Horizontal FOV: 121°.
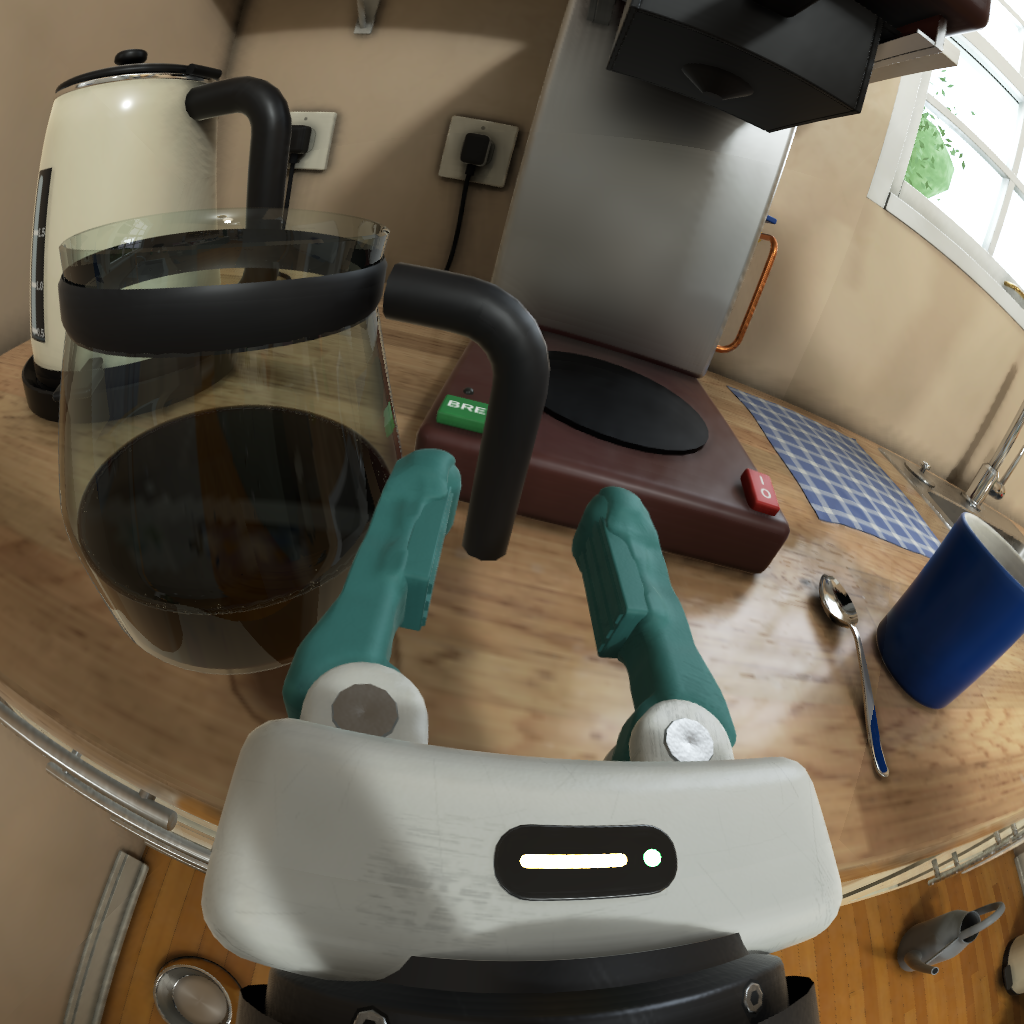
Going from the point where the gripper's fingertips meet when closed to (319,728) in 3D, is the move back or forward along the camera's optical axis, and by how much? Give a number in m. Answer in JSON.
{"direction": "back", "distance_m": 0.078}

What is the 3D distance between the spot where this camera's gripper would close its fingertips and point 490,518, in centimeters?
2.8

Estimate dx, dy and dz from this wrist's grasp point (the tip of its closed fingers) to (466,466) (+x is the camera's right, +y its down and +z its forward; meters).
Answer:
(-0.024, -0.021, 0.107)

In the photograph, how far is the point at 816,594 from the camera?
0.858 feet

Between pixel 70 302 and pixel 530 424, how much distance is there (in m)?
0.126

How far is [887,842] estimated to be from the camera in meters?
0.130

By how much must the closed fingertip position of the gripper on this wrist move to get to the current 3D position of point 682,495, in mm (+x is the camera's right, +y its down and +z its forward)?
(84, -7, 110)

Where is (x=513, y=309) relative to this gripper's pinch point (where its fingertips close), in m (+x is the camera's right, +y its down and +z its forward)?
(-0.001, -0.050, -0.009)

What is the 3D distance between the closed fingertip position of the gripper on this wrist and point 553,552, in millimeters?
116

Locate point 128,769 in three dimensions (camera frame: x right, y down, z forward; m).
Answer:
(-0.126, 0.084, 0.107)

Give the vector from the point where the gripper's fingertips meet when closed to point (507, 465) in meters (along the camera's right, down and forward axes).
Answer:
(-0.003, -0.012, 0.015)

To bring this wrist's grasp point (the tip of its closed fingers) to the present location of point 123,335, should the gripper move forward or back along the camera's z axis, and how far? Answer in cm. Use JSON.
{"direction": "back", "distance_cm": 4.7}

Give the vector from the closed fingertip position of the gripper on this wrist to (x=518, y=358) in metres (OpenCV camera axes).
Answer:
(0.000, -0.038, -0.004)

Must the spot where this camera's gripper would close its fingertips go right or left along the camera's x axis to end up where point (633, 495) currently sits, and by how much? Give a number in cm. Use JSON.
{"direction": "right", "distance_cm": 2.8}

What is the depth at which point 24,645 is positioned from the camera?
112 millimetres

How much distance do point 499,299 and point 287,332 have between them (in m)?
0.052

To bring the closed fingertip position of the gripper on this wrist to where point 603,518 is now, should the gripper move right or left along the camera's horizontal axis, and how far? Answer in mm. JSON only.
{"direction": "right", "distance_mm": 20}

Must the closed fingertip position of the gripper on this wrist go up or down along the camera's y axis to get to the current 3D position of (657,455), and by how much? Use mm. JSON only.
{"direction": "up", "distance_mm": 30}

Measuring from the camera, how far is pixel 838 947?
0.669 metres
